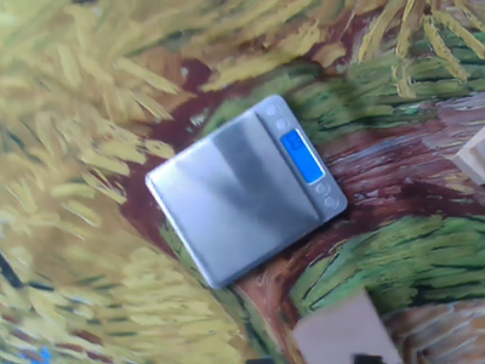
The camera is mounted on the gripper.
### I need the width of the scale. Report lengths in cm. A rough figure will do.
approximately 12 centimetres

